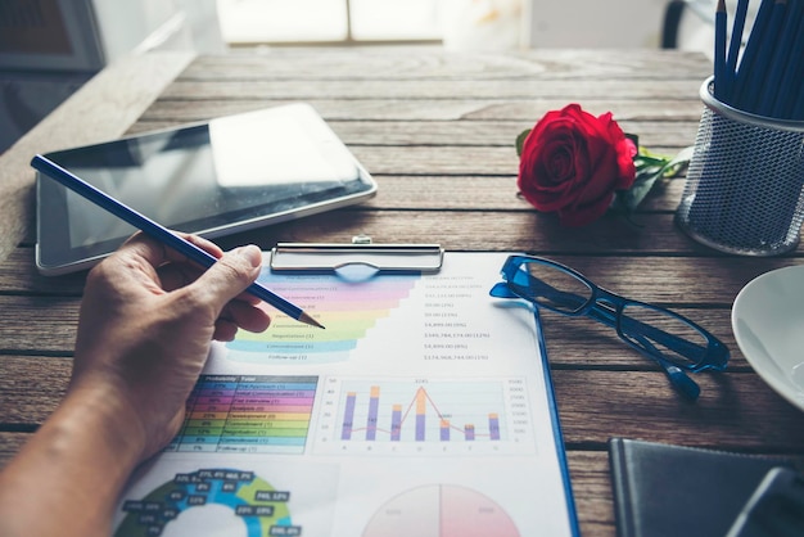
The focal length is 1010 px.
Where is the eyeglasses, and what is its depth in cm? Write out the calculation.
Position in the image: (617, 315)
Endpoints: (504, 266), (725, 366)
Size in pixels = sqrt((725 - 504)**2 + (366 - 266)**2) = 243 px
Physical size ~ 13.6 cm
Distance = focal length * physical size / size in pixels = 1010 * 13.6 / 243 = 56.5 cm
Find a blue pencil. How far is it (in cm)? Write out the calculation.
Position in the image: (159, 234)
Endpoints: (34, 159), (321, 326)
Size in pixels = sqrt((321 - 34)**2 + (326 - 159)**2) = 332 px
Physical size ~ 18.2 cm
Distance = focal length * physical size / size in pixels = 1010 * 18.2 / 332 = 55.4 cm
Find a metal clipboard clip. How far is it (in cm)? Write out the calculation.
Position in the image: (356, 257)
Endpoints: (271, 257), (442, 257)
Size in pixels = 442 - 271 = 171 px
Physical size ~ 10.4 cm
Distance = focal length * physical size / size in pixels = 1010 * 10.4 / 171 = 61.4 cm
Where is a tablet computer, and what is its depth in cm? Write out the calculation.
Position in the image: (198, 183)
Endpoints: (39, 213), (349, 152)
Size in pixels = sqrt((349 - 39)**2 + (213 - 152)**2) = 316 px
Physical size ~ 21.5 cm
Distance = focal length * physical size / size in pixels = 1010 * 21.5 / 316 = 68.7 cm
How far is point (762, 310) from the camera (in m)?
0.53
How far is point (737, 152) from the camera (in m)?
0.58
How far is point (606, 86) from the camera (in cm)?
87.6
